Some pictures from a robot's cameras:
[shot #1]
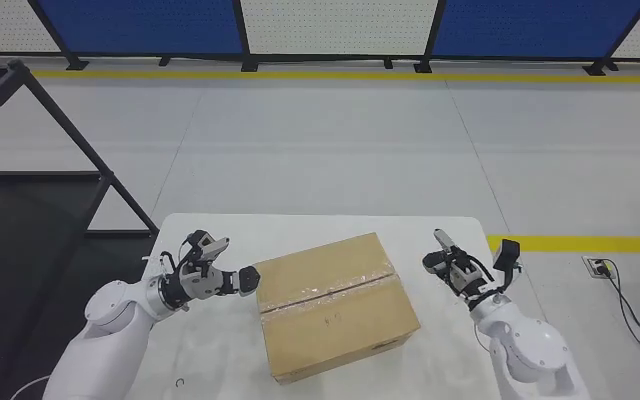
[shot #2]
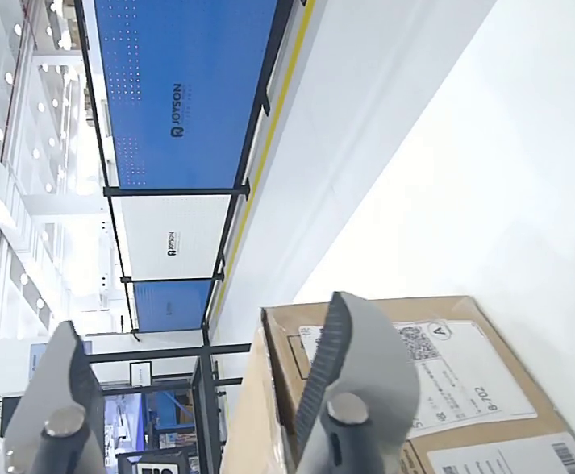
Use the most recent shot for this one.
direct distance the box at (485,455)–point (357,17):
1.8 m
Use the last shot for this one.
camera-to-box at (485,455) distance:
0.2 m
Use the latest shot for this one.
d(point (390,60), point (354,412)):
1.6 m
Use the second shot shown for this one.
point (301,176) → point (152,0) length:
1.1 m
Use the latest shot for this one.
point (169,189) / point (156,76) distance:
0.9 m
